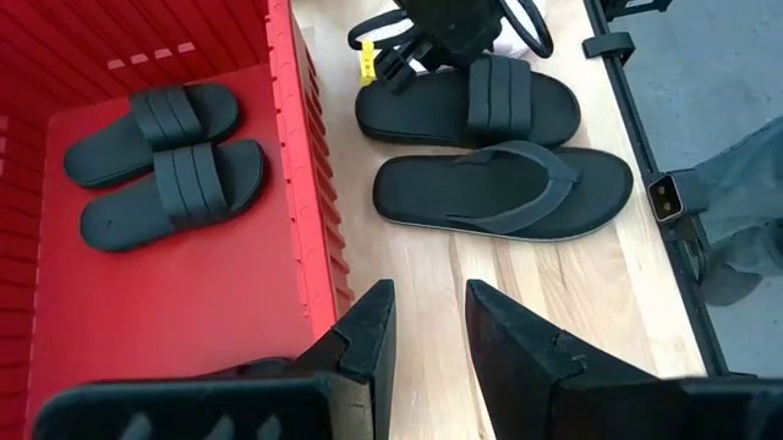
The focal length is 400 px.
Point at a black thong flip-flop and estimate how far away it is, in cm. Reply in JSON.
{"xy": [520, 191], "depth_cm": 43.5}
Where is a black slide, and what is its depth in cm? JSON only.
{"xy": [496, 103], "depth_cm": 45.0}
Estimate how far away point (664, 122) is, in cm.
139.3
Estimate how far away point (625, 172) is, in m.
0.433
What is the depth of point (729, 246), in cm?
109.3
